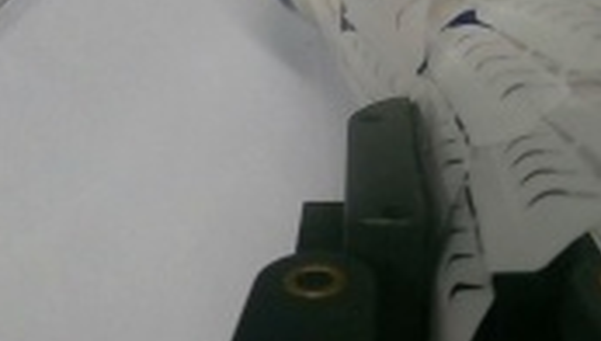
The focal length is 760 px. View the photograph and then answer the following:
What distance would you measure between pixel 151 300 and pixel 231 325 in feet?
0.058

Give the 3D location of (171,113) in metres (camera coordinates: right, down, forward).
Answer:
(-0.027, -0.013, 0.166)

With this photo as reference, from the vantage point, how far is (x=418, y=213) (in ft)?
0.265

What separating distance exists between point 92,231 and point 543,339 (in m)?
0.108

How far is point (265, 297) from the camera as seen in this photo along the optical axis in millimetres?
71

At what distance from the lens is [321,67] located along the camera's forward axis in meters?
0.159

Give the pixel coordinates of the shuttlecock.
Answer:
(540, 78)

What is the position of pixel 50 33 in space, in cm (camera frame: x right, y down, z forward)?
(-5.9, -3.3, 18.6)

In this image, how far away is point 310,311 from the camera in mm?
68

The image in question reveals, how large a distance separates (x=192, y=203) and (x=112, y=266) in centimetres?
2.0

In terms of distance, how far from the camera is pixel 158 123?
0.166 m

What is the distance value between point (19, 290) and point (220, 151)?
4.9cm

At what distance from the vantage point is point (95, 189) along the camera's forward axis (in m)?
0.164

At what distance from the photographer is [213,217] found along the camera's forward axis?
0.152m

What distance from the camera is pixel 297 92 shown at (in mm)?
158
